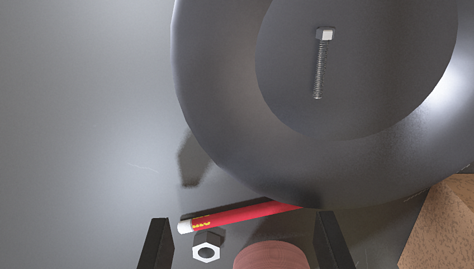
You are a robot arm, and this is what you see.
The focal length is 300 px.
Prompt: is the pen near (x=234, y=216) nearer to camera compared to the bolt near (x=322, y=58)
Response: no

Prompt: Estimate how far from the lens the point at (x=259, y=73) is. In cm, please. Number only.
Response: 12.9

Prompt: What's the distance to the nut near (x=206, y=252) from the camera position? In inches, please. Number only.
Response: 7.3

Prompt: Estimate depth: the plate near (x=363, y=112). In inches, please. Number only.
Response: 5.5

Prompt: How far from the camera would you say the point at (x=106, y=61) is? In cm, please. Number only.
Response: 13.0

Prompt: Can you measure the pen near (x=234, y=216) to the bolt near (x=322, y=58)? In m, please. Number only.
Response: 0.096

